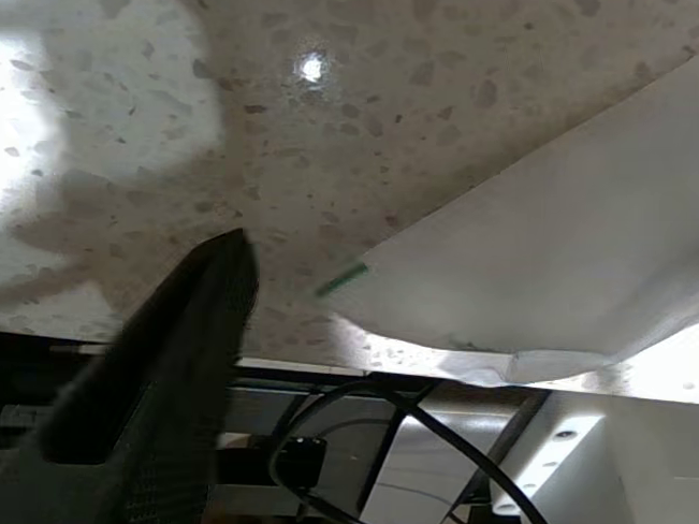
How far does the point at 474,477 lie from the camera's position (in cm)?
36.6

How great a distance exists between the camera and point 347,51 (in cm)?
10.5

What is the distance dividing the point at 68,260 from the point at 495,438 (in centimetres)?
24.1

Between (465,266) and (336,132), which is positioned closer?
(336,132)

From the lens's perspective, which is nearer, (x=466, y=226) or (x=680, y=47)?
(x=680, y=47)

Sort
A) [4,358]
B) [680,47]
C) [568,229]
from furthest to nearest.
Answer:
[4,358] → [568,229] → [680,47]

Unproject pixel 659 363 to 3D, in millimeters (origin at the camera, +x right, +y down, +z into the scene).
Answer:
(76, 25, 164)

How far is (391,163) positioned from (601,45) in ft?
0.126

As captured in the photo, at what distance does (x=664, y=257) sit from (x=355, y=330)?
0.067 meters

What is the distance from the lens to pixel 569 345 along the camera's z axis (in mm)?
153

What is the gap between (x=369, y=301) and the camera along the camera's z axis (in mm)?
149

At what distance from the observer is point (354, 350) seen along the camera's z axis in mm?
164

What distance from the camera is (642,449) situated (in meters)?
0.317

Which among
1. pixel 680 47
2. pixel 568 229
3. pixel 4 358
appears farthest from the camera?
pixel 4 358

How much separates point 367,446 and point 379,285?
0.217 meters

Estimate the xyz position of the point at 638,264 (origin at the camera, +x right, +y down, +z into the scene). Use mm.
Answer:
(57, 0, 134)

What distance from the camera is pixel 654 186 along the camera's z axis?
0.120 meters

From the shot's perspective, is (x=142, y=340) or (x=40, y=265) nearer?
(x=142, y=340)

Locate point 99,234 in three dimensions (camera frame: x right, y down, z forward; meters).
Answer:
(-0.045, -0.005, 0.136)

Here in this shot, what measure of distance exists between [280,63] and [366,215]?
3.4 centimetres

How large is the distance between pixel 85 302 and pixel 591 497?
271 mm

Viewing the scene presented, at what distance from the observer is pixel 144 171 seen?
0.124 m

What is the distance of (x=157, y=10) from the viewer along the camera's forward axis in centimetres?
10.1
